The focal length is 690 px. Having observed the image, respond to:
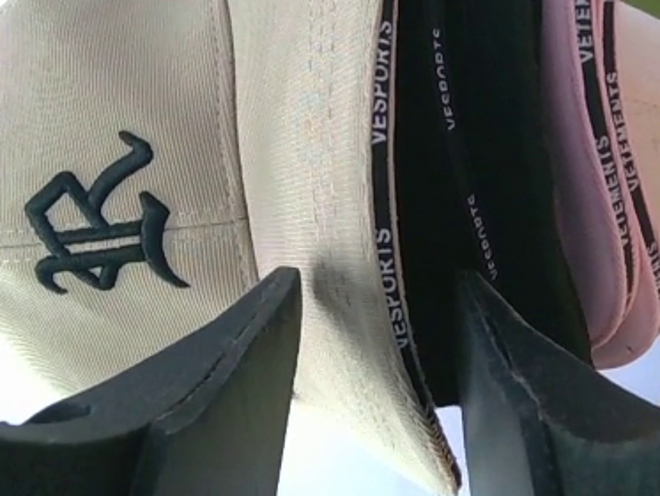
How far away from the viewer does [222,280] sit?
0.642ft

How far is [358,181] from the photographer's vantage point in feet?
0.42

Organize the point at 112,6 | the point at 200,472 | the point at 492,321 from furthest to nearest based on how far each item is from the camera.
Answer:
the point at 112,6
the point at 492,321
the point at 200,472

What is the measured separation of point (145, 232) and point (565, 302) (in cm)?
11.2

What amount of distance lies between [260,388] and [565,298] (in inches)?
2.67

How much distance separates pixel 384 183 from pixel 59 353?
0.15 meters

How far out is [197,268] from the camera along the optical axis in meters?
0.20

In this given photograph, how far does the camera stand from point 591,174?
13.5 centimetres

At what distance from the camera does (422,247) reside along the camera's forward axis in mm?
142

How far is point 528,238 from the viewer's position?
140 millimetres

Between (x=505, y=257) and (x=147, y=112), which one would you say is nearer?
(x=505, y=257)

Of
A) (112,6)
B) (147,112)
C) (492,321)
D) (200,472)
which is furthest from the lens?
(112,6)

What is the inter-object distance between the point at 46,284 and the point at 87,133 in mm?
45

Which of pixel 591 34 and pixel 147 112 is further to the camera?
pixel 147 112

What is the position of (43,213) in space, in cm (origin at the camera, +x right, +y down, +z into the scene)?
(-8.0, -1.0, 20.1)

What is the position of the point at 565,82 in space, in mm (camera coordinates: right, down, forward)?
(47, -33, 132)

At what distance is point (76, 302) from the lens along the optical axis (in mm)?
211

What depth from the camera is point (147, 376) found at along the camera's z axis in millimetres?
92

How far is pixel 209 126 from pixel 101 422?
12.8 cm

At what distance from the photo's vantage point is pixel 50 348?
22.8cm

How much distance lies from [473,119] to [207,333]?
69 mm

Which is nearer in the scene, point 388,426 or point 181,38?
point 388,426

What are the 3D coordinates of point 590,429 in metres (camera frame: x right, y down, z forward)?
(0.026, 0.018, 0.067)
